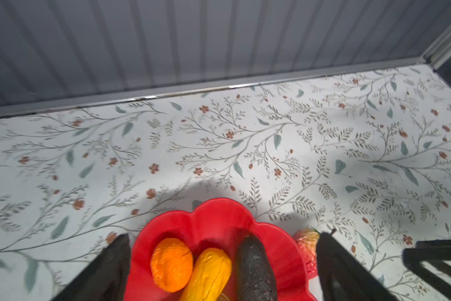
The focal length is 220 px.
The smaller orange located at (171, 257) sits 19.5 cm from the gripper's fingertips.
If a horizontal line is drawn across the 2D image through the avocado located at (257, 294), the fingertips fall above it.
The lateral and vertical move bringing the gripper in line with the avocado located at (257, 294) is 4.2 cm right and 18.6 cm down.
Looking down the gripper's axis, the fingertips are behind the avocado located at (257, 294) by 7.6 cm.
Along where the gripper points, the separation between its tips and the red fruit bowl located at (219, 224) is 14.8 cm.
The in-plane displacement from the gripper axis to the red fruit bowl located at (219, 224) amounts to 0.2 cm left and 16.6 cm down.
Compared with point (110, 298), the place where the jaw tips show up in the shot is higher.
